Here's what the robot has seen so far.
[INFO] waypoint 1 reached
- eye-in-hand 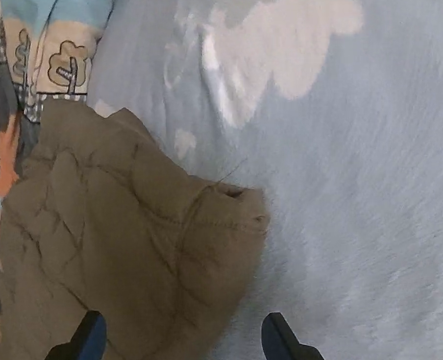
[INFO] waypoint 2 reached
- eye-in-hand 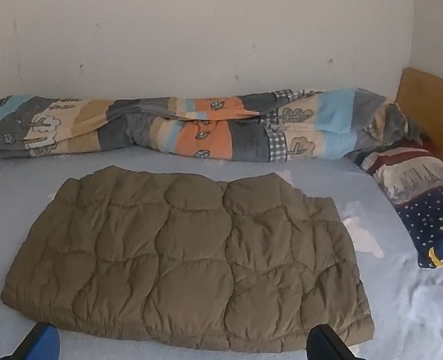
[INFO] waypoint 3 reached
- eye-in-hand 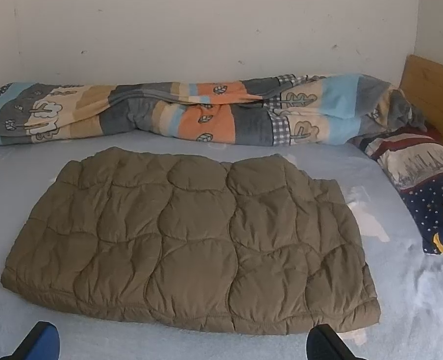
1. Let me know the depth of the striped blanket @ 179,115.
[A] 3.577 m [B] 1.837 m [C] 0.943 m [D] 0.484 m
C
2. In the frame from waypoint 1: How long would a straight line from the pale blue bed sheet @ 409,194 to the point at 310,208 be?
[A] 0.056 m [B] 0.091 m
A
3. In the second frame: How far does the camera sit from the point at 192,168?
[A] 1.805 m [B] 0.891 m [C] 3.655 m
B
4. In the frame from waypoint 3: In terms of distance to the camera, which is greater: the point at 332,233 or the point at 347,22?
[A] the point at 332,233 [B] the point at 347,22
B
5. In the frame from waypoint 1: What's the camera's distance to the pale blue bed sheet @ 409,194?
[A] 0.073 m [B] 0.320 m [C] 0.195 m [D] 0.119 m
D
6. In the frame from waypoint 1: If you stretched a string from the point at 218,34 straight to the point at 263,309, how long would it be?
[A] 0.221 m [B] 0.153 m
A
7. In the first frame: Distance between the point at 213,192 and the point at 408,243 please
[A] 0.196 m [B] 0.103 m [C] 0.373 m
B
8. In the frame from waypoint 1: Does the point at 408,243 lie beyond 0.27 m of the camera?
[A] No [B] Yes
A
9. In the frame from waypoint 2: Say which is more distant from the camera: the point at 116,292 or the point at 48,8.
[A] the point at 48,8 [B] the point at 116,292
A
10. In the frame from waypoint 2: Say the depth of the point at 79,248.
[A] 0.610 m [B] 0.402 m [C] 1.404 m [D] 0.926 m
B
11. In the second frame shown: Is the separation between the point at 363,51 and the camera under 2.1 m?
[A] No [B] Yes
B
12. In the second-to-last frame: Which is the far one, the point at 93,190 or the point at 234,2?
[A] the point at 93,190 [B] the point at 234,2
B
